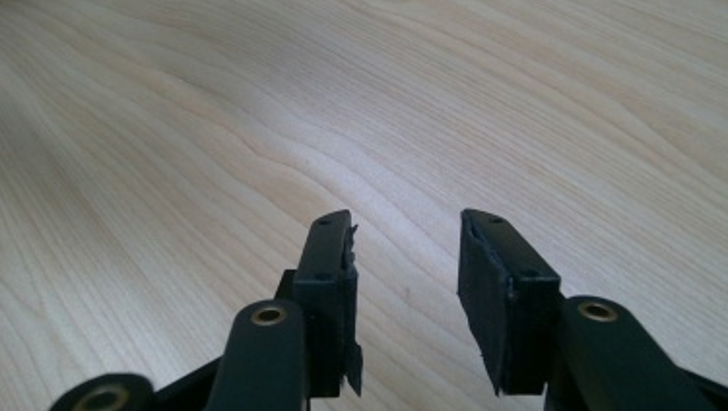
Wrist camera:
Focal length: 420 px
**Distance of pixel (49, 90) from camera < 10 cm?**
No.

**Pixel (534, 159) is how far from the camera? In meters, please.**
0.183 m.

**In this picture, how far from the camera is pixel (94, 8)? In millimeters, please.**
268 mm.

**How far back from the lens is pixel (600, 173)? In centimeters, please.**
17.8 cm.

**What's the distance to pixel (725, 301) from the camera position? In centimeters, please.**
14.8 cm.

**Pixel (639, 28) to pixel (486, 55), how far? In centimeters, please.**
8.2 cm.

